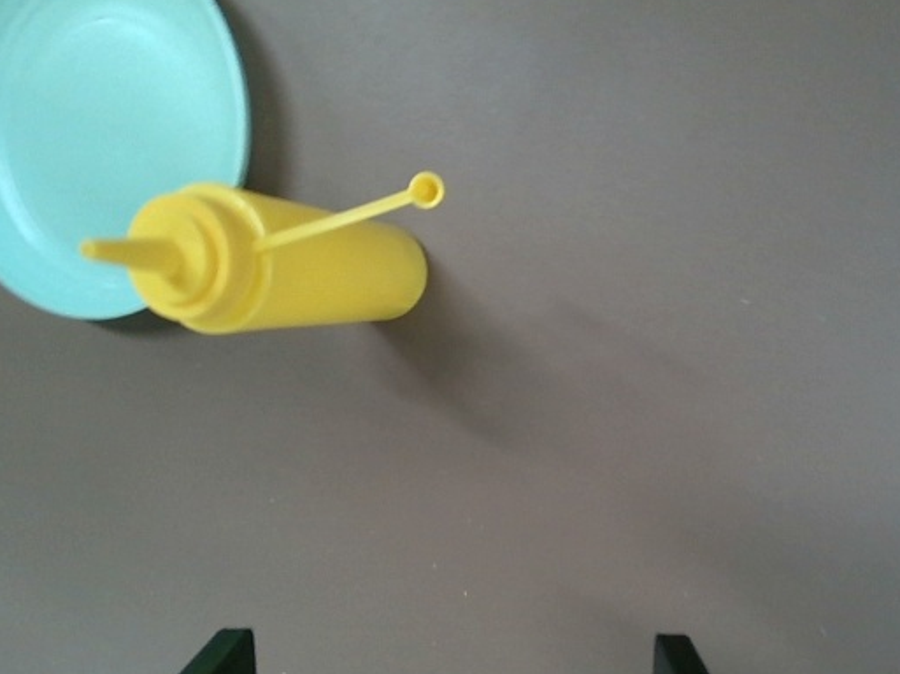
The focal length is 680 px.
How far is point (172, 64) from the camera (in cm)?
35.0
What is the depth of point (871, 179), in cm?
28.6
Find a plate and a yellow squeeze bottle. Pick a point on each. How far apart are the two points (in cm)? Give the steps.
Plate: at (93, 95), depth: about 36.5 cm
Yellow squeeze bottle: at (223, 258), depth: about 19.9 cm
Offset in the image plane: about 18.8 cm
Depth offset = 36.5 - 19.9 = 16.6 cm
Straight-line distance = sqrt(offset in the image plane^2 + depth offset^2) = sqrt(18.8^2 + 16.6^2) = 25.1 cm
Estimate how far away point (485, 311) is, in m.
0.334
